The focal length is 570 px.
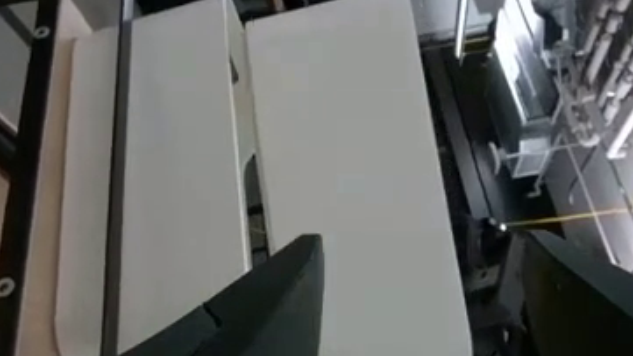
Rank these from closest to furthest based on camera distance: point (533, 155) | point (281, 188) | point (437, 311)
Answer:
point (437, 311)
point (281, 188)
point (533, 155)

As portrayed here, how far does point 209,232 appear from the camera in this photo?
24.1cm

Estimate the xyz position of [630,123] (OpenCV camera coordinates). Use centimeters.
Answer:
(215.5, -37.1, 369.0)

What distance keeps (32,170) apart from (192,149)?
6.7cm

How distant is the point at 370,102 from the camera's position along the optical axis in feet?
0.892

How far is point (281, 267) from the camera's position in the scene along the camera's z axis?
0.090m

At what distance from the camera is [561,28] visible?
4.205m

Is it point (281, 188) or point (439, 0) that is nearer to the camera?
point (281, 188)

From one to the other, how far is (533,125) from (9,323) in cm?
511.2

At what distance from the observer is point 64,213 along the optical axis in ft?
0.811

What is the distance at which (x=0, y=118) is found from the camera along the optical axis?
0.464m

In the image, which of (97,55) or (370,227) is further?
(97,55)

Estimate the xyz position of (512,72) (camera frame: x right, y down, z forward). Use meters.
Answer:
(1.778, -0.950, 4.960)

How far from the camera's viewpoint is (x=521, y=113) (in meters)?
4.900

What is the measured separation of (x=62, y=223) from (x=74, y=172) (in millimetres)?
24

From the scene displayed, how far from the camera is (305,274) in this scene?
0.289ft

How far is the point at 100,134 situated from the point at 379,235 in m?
0.133

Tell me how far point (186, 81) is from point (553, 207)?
17.814 ft

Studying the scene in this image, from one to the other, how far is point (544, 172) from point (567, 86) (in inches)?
44.08

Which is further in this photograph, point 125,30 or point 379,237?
point 125,30

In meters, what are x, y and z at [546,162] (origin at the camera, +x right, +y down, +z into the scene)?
(2.143, -0.145, 5.108)

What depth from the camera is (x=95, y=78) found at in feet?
0.918

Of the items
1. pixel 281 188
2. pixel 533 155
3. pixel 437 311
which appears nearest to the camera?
pixel 437 311
